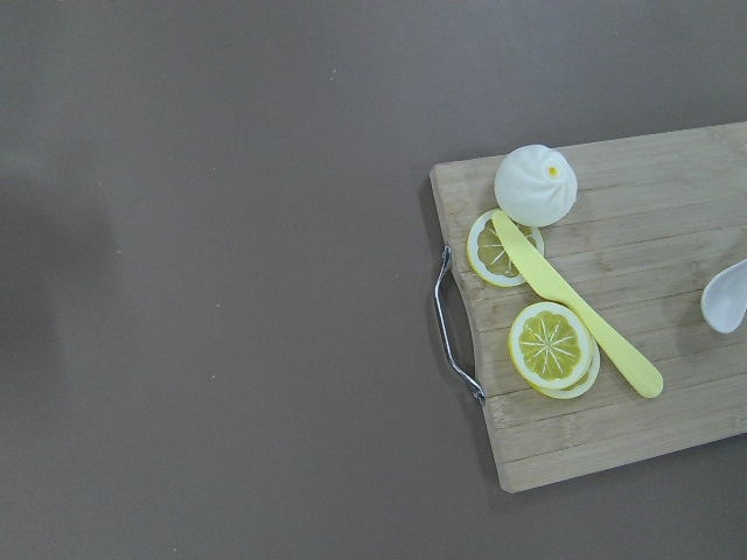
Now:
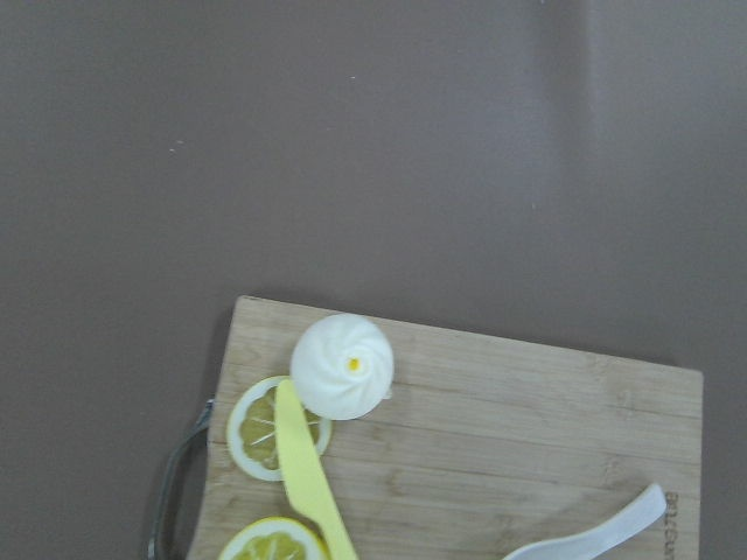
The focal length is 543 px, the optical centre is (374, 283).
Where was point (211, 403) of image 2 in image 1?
[448, 247]
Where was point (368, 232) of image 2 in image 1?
[501, 94]
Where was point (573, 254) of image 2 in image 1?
[661, 60]
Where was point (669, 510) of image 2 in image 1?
out of view
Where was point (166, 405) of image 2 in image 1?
[412, 264]
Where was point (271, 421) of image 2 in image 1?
[498, 244]
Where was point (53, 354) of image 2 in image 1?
[319, 253]
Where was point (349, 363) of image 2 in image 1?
[549, 171]
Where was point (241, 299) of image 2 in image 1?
[436, 167]
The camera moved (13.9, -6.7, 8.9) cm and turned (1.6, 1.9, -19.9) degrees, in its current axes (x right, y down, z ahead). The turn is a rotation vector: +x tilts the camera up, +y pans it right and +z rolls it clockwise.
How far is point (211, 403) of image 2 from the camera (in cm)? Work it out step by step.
Match in image 1: (448, 247)
Lens distortion: small
Without the rotation = (448, 247) rotated by (-1.6, -1.9, 19.9) degrees = (435, 286)
Disparity in x = 435 - 211 = 224 px
Pixels from centre = 435 - 374 = 61 px
Depth = (focal length × move right - pixels from centre × move ahead) / disparity = (543 × 13.9 - 61 × 8.9) / 224 = (7547.7 - 542.9) / 224 = 7004.8 / 224 = 31.3 cm
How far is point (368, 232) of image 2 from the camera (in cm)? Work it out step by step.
Match in image 1: (501, 94)
Lens distortion: small
Without the rotation = (501, 94) rotated by (-1.6, -1.9, 19.9) degrees = (535, 162)
Disparity in x = 535 - 368 = 167 px
Pixels from centre = 535 - 374 = 161 px
Depth = (focal length × move right - pixels from centre × move ahead) / disparity = (543 × 13.9 - 161 × 8.9) / 167 = (7547.7 - 1432.9) / 167 = 6114.8 / 167 = 36.6 cm
